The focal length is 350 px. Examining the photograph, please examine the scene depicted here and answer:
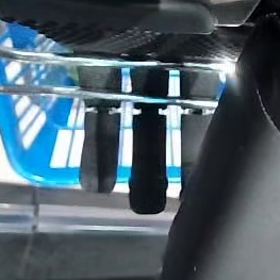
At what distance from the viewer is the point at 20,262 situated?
2.343 feet

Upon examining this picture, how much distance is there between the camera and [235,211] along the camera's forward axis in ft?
0.21

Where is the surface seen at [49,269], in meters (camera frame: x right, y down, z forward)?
(-0.184, 0.270, 0.744)

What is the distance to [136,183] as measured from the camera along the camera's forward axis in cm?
17.4

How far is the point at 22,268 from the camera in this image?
0.72m

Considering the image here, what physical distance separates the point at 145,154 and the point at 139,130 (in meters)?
0.01

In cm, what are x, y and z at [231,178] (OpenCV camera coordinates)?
(1.8, 0.7, 6.4)

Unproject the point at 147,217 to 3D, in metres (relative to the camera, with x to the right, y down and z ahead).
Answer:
(0.018, 0.178, 0.791)

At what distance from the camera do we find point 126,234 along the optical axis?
749mm

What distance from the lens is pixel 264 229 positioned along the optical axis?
0.211ft

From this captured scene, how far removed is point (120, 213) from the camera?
77.7cm

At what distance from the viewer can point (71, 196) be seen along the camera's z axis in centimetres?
76.7

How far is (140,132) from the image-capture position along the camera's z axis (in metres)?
0.17
